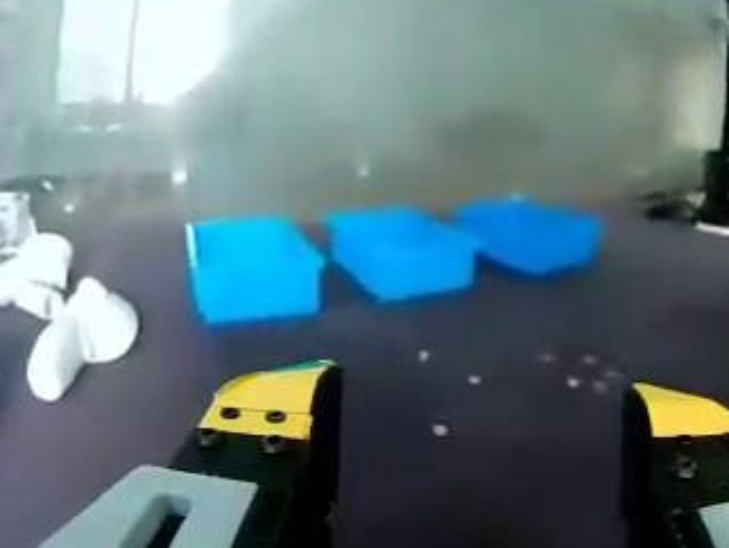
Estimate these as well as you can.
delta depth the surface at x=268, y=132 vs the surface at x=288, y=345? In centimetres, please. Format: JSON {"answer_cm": 32.8}
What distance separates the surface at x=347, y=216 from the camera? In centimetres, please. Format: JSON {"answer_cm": 58.8}
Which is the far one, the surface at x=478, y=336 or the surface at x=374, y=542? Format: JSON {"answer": "surface at x=478, y=336"}
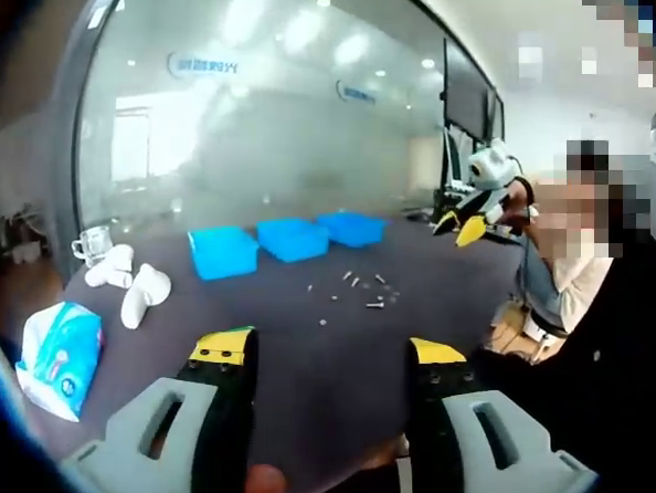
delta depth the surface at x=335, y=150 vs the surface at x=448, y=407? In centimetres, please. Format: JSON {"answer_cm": 82.2}
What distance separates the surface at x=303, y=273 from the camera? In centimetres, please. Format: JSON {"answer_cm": 42.8}
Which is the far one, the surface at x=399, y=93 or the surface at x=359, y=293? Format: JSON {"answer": "surface at x=399, y=93"}
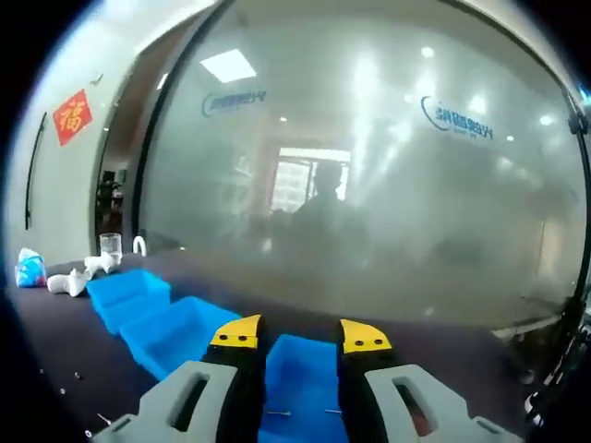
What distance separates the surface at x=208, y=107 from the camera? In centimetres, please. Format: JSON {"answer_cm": 49.0}
